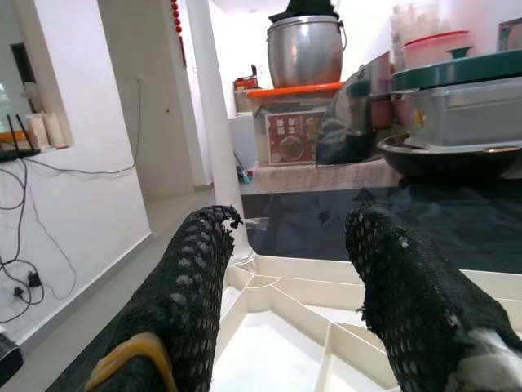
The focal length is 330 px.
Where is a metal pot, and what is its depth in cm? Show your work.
Pixel: (305, 44)
Endpoints: (268, 54), (341, 47)
Apparent size = √((341 - 268)² + (54 - 47)²) = 73 px
Actual size ≈ 24.6 cm
Depth = focal length × actual size / apparent size = 330 × 24.6 / 73 = 111.2 cm
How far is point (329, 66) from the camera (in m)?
1.089
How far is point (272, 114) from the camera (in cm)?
110.3
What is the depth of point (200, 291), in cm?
6.5
